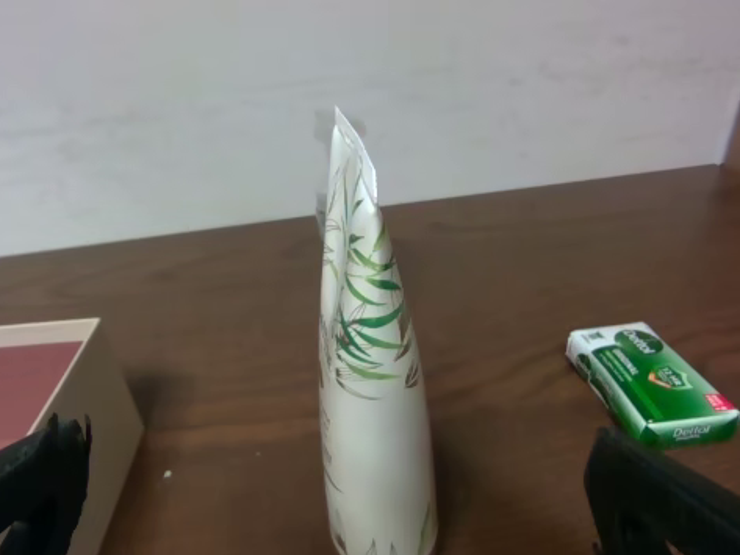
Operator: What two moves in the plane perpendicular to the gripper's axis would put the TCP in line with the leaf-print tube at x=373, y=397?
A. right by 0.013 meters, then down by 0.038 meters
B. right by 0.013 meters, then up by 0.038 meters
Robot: A
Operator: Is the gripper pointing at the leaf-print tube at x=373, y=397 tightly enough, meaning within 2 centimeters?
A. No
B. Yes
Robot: A
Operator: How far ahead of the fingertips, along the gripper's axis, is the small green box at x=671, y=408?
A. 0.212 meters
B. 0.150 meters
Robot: B
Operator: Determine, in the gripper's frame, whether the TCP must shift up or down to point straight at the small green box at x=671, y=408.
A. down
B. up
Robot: A
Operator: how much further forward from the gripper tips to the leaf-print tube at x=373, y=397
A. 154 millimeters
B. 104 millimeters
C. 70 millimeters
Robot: C
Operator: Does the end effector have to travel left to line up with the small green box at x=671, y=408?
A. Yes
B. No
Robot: B
